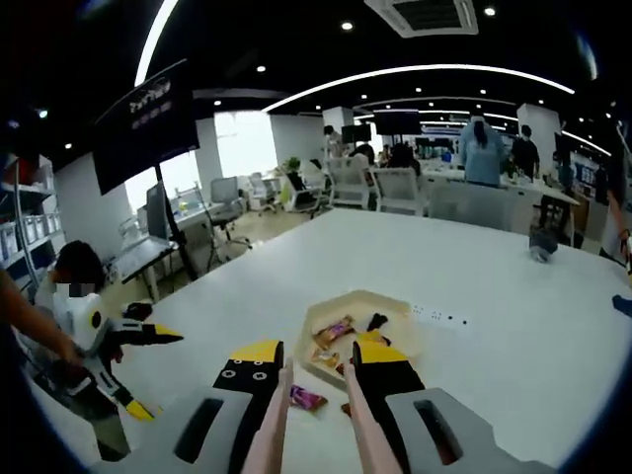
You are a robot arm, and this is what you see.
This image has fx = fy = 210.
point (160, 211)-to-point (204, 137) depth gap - 327 centimeters
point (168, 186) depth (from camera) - 352 centimeters
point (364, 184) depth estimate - 205 centimeters
